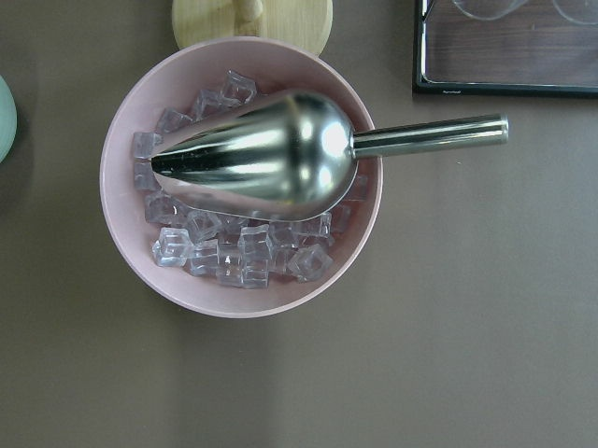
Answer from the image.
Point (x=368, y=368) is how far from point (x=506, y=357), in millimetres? around 122 mm
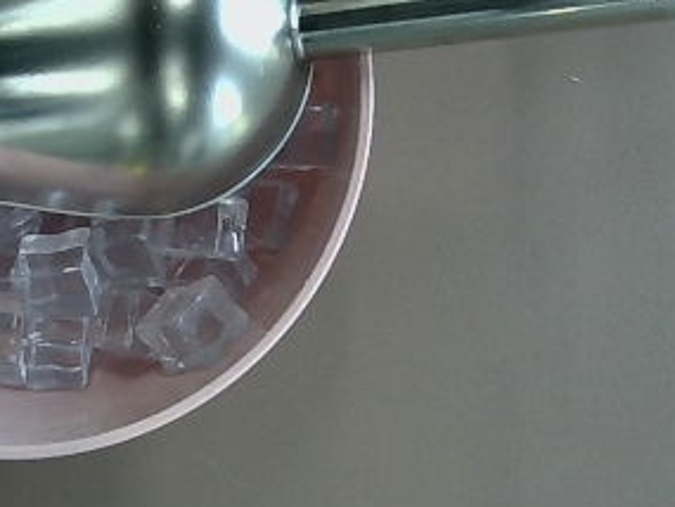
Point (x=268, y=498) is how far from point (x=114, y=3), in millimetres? around 190 mm
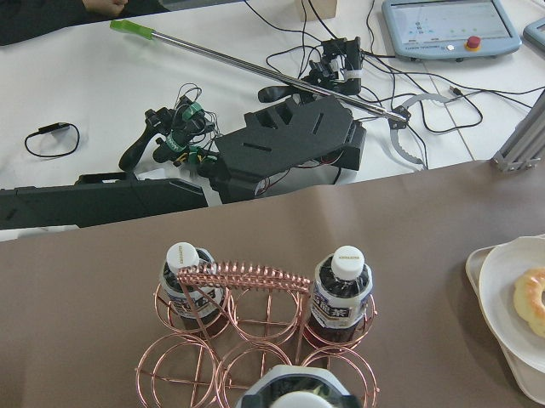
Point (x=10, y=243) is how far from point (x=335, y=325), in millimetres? around 541 mm
